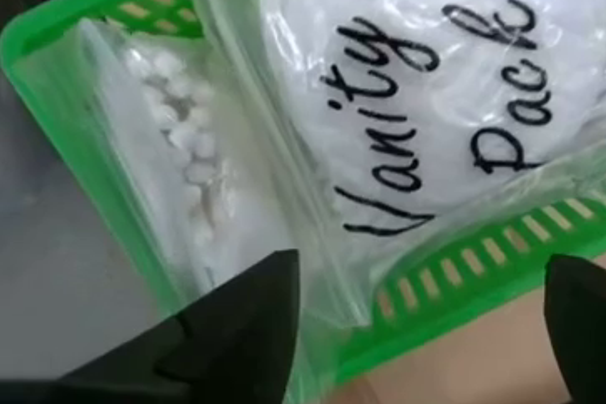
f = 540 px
1. How far left or right, up or down, and forward or back must the fingertips move to reach the vanity packet at (454,75)?
A) right: 0.2 inches, then down: 1.5 inches, then forward: 0.1 inches
B) right: 0.2 inches, then up: 1.5 inches, then forward: 0.1 inches
B)
